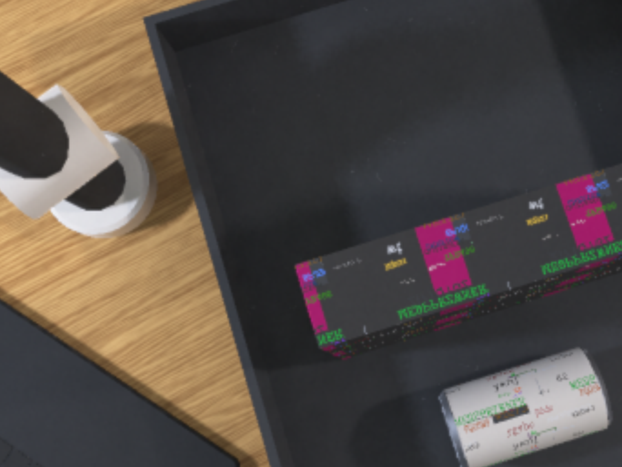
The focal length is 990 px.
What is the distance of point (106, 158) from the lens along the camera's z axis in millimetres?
707

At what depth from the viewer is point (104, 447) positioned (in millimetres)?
818

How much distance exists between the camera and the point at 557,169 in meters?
0.824

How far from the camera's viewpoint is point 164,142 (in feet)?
2.825

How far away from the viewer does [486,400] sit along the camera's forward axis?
2.440 ft

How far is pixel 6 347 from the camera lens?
83.7cm

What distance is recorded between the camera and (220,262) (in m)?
0.766

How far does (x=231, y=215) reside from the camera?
0.844 m
